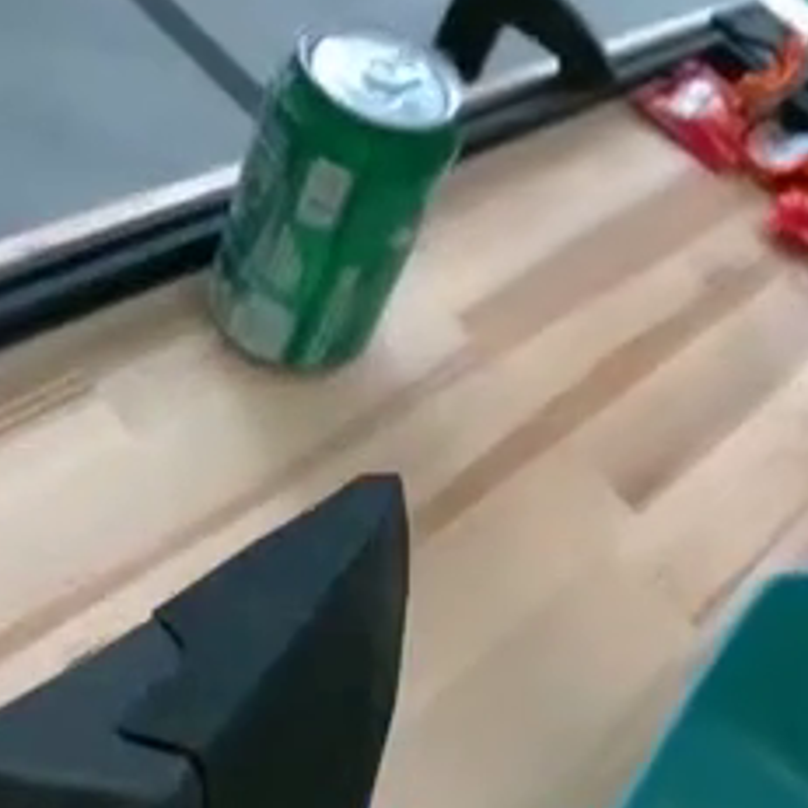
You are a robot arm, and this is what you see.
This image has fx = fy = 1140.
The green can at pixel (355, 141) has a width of 6.1 cm.
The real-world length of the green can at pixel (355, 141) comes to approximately 12.3 cm.
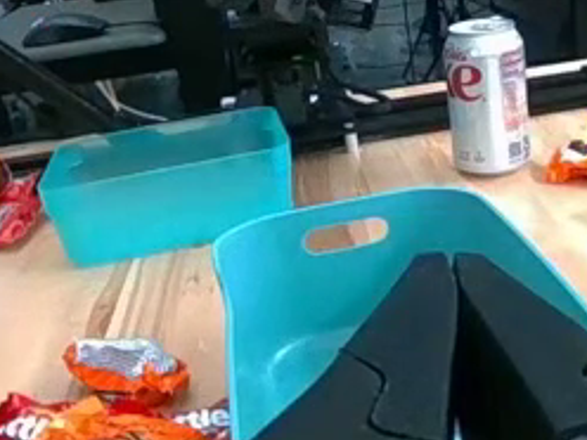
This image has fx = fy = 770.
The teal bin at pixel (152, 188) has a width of 17.8 cm.
